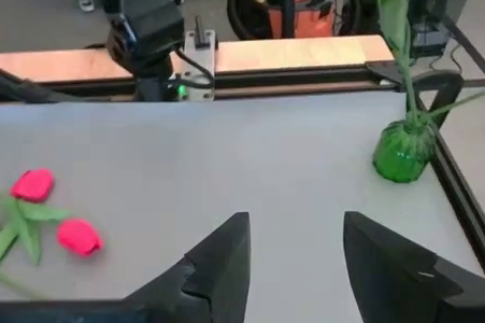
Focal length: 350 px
depth to the green leaf at <37, 212>	14.6 inches
the green vase at <404, 150> lateral offset	right: 6.0 inches
the green leaf at <37, 212> side relative to gripper (left/right)	left
